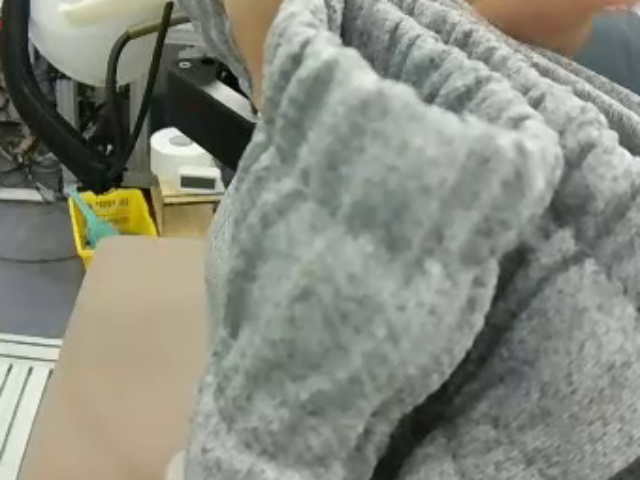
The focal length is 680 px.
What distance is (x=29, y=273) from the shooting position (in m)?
2.187

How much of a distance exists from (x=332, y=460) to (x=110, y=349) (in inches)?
27.14

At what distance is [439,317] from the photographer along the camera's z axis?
0.242 feet

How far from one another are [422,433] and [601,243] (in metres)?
0.033

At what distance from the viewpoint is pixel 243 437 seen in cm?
8.8

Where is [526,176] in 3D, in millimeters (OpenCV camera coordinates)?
(21, -7, 69)

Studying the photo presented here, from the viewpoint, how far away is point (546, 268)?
0.250 ft

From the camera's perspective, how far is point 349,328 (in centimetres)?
7.9

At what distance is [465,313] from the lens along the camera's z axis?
0.074 m

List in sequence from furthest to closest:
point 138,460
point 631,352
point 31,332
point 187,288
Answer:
point 31,332, point 187,288, point 138,460, point 631,352

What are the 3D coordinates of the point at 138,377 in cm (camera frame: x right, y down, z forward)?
(-19.1, 14.6, 69.7)

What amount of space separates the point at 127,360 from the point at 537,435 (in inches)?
27.07

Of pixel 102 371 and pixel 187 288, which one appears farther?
pixel 187 288

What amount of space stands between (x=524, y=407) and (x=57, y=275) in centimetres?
232.8

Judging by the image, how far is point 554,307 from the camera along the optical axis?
0.247ft

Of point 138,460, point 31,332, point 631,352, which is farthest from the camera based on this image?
point 31,332

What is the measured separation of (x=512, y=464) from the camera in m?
0.078

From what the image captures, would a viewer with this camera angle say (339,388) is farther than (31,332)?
No

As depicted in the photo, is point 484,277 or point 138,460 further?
point 138,460

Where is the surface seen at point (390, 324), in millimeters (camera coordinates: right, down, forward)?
(8, 9, 76)

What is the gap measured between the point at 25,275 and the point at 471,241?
91.98 inches

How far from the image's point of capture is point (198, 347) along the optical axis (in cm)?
74.5
